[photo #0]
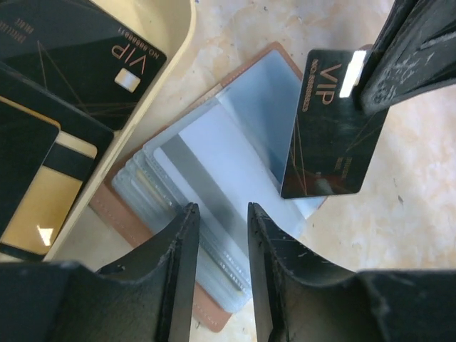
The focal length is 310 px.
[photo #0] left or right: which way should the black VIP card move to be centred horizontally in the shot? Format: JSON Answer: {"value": "left"}
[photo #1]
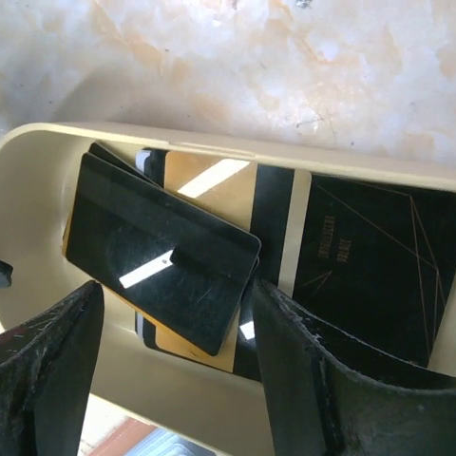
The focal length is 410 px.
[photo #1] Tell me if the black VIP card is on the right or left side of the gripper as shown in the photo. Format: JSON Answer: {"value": "right"}
